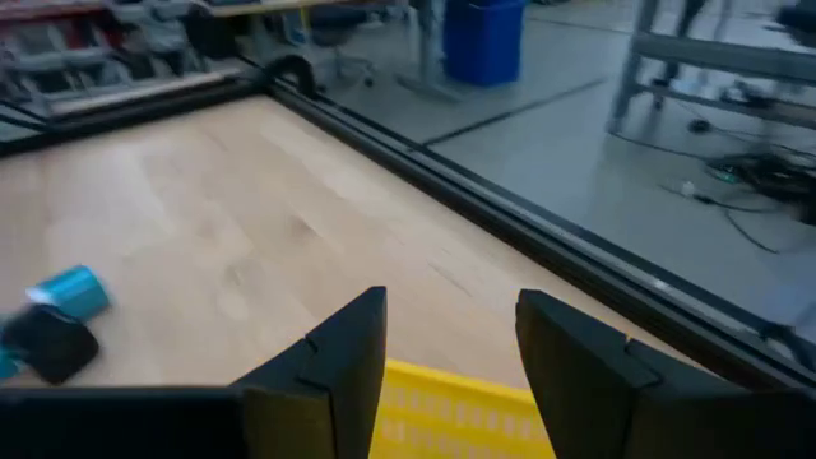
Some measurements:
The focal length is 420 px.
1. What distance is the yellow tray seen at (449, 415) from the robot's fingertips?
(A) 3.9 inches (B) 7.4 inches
A
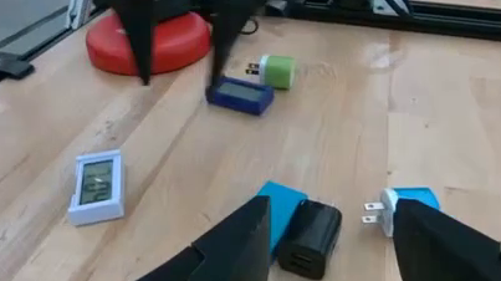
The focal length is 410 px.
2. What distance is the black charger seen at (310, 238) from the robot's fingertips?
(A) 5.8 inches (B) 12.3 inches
A
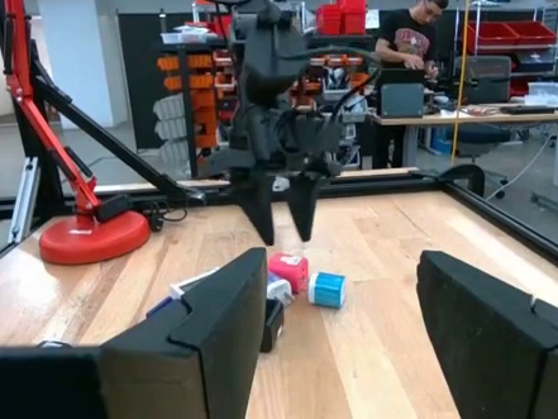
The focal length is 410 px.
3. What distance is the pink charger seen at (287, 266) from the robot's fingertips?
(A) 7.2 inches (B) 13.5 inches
B
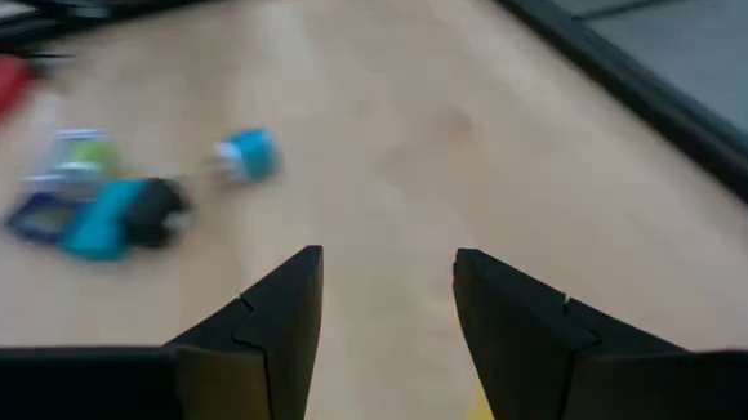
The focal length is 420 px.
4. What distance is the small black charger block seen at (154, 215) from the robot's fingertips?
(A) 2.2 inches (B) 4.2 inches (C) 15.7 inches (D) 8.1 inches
D
